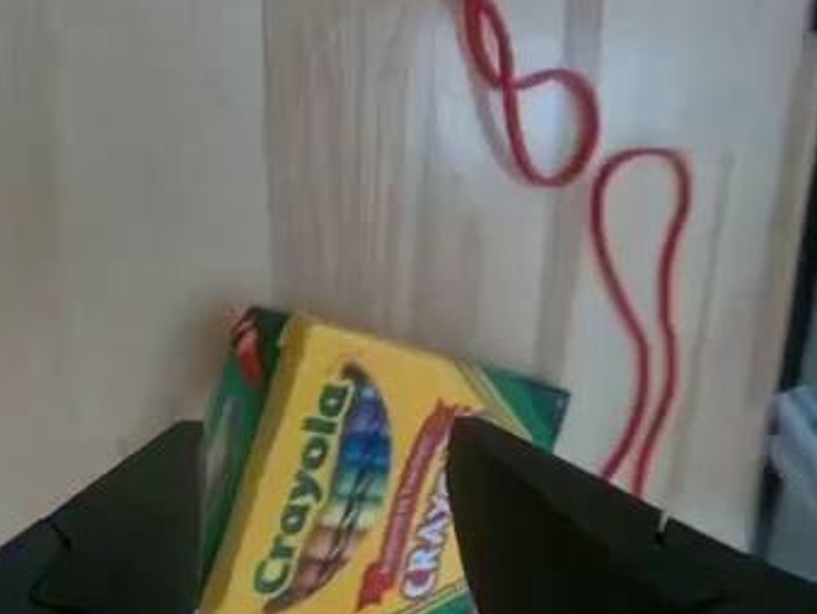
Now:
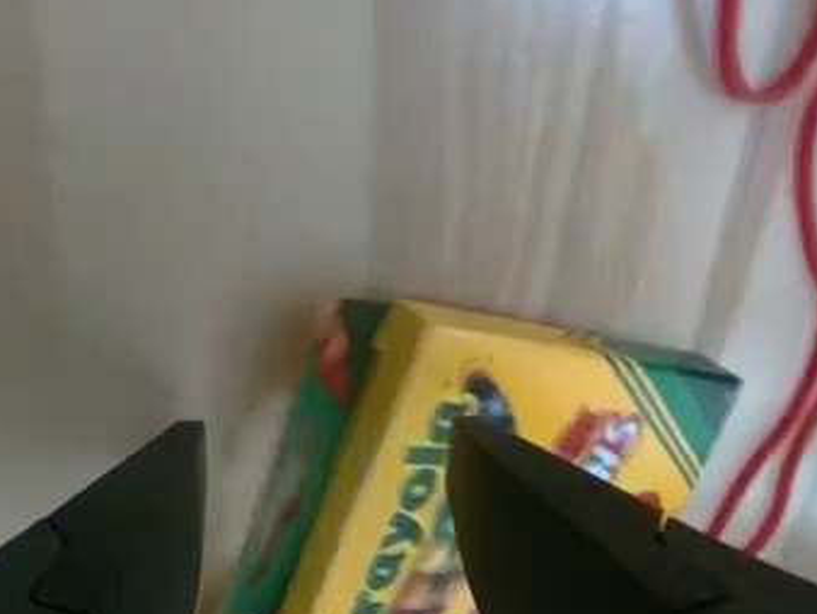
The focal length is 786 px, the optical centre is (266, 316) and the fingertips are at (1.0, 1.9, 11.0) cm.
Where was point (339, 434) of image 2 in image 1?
[258, 413]
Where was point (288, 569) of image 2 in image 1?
[223, 518]
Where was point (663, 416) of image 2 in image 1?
[506, 413]
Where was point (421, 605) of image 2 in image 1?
[327, 555]
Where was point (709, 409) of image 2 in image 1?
[545, 412]
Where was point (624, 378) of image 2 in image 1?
[471, 380]
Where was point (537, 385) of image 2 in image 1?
[400, 378]
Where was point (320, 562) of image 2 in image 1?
[245, 511]
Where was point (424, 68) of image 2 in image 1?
[302, 156]
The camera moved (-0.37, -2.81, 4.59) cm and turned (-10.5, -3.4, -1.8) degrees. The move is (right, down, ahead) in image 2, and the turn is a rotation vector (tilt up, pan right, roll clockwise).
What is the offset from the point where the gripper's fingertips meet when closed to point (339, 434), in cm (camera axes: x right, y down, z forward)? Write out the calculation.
Same point in image 1: (258, 413)
Lens distortion: small
Corrected for the turn = (258, 413) rotated by (10.5, 3.4, 1.8) degrees = (304, 269)
Shift in y = 269 - 434 = -165 px
Pixels from centre = 269 - 316 = -47 px
Depth = (focal length * move down - pixels from centre * move ahead) / shift = (786 * (-2.81) - (-47) * 4.59) / (-165) = (-2208.66 - (-215.73)) / (-165) = -1992.93 / (-165) = 12.1 cm
Right of the camera = (x - centre x) * depth / focal length = (339 - 266) * 12.1 / 786 = 1.1 cm
Down from the camera = (y - centre y) * depth / focal length = (434 - 316) * 12.1 / 786 = 1.8 cm
From the fingertips = (right, down, depth) - fingertips = (1.1, 1.8, 12.1) - (1.0, 1.9, 11.0) = (0.1, -0.1, 1.1) cm
Between the fingers? maybe
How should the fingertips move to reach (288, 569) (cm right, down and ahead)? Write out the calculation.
Same point in image 1: (223, 518)
Lens distortion: small
Corrected for the turn = (223, 518) rotated by (10.5, 3.4, 1.8) degrees = (266, 369)
Shift in y = 369 - 569 = -200 px
Pixels from centre = 369 - 316 = 53 px
Depth = (focal length * move down - pixels from centre * move ahead) / shift = (786 * (-2.81) - 53 * 4.59) / (-200) = (-2208.66 - 243.27) / (-200) = -2451.93 / (-200) = 12.3 cm
Right of the camera = (x - centre x) * depth / focal length = (288 - 266) * 12.3 / 786 = 0.3 cm
Down from the camera = (y - centre y) * depth / focal length = (569 - 316) * 12.3 / 786 = 4.0 cm
From the fingertips = (right, down, depth) - fingertips = (0.3, 4.0, 12.3) - (1.0, 1.9, 11.0) = (-0.7, 2.1, 1.3) cm
Between the fingers? no
